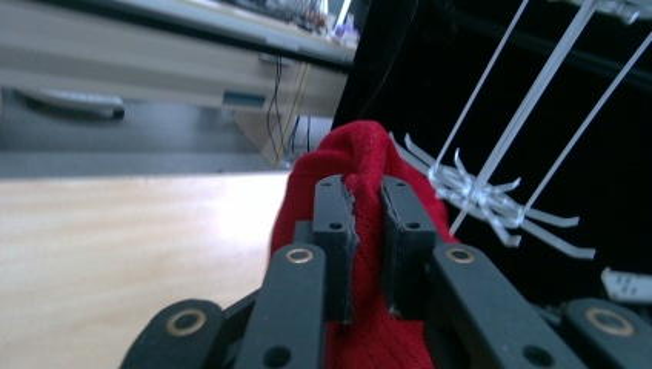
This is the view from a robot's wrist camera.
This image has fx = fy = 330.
Depth reading at the surface at (129,56)? [feet] A rough figure will do. -> 4
How much more remote from the camera is the surface at (46,148) than the surface at (232,255)? [feet] A rough figure will do. -> 3
Where along the depth axis is the surface at (86,36), counting from the camera? [feet] A rough figure will do. -> 4
Range to the surface at (68,105)? [feet] A rough figure will do. -> 5
